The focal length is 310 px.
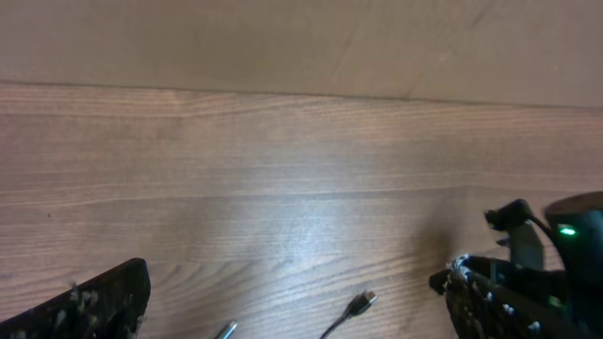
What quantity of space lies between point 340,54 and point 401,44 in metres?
0.080

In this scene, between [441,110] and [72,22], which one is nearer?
[72,22]

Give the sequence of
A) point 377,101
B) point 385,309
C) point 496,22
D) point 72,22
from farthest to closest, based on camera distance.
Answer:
1. point 377,101
2. point 385,309
3. point 496,22
4. point 72,22

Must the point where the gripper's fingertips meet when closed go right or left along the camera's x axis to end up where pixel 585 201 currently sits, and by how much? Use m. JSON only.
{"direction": "right", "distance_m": 0.233}

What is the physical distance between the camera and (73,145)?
414 millimetres

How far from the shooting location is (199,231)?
411 mm

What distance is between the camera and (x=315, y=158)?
1.550 ft

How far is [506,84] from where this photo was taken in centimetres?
50.8

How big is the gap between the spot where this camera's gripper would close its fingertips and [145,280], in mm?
48

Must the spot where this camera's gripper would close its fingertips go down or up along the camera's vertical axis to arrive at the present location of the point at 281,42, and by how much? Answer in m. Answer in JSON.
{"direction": "up", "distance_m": 0.193}

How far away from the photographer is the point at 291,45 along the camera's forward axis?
0.389 metres

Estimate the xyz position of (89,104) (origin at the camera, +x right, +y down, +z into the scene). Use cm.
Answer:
(-30.4, -9.3, 43.4)

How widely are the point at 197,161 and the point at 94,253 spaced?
17.1cm

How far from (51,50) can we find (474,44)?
0.541 meters

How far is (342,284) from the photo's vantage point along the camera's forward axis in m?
0.425

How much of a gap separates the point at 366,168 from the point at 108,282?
435 millimetres

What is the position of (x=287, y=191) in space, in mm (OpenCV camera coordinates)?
(-21, 32, 450)

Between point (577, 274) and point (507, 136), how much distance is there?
365 millimetres

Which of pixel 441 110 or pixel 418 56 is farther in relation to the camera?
pixel 441 110

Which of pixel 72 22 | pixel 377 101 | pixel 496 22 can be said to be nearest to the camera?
pixel 72 22

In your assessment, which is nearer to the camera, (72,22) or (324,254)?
(72,22)

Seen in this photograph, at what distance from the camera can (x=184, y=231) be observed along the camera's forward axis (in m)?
0.408

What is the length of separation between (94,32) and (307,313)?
1.410 ft

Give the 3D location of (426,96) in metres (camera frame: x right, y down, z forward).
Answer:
(0.216, -0.128, 0.532)

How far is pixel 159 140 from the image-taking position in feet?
1.435

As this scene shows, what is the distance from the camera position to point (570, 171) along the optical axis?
556 mm

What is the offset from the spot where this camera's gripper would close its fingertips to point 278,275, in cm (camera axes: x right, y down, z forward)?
(-3.1, 10.9, 31.8)
